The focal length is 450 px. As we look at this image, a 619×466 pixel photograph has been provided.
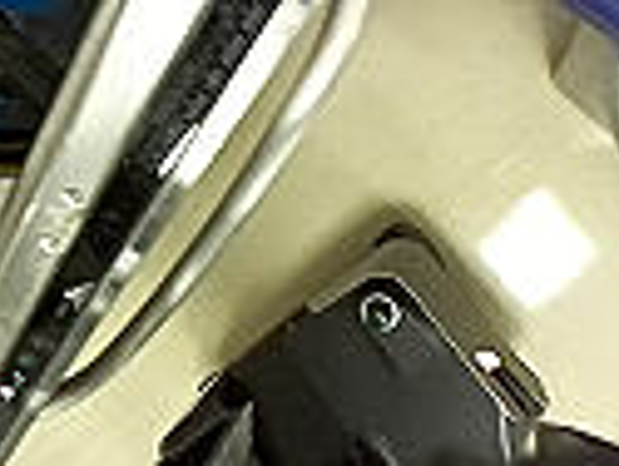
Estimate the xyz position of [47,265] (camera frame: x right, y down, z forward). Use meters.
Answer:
(-0.150, 0.019, 0.261)

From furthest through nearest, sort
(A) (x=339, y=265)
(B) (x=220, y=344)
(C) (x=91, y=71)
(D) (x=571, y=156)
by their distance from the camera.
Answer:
(B) (x=220, y=344), (A) (x=339, y=265), (D) (x=571, y=156), (C) (x=91, y=71)

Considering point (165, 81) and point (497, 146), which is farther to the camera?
point (497, 146)

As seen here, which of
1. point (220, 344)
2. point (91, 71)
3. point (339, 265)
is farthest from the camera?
point (220, 344)

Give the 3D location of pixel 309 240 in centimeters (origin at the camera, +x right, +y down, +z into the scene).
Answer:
(0.1, 1.6, 97.5)

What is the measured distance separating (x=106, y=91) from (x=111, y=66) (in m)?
0.01

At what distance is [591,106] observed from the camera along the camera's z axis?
699mm

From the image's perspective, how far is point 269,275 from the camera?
1.03 metres

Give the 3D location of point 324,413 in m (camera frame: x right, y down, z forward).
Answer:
(0.025, 0.297, 0.732)

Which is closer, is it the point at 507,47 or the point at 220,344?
the point at 507,47

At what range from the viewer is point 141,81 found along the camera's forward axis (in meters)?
0.21

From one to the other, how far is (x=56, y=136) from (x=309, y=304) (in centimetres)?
56.6

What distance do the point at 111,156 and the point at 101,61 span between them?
1.81 inches

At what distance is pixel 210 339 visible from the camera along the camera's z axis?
3.767ft

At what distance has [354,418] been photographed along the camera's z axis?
0.69 metres

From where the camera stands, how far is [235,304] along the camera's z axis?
1.09 meters

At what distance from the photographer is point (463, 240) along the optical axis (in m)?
0.85

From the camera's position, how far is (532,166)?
2.566 ft

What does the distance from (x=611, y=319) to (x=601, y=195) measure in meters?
0.22

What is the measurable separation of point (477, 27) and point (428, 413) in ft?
2.11

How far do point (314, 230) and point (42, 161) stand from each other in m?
0.75

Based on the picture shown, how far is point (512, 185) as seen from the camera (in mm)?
800

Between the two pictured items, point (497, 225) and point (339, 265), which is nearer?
point (497, 225)
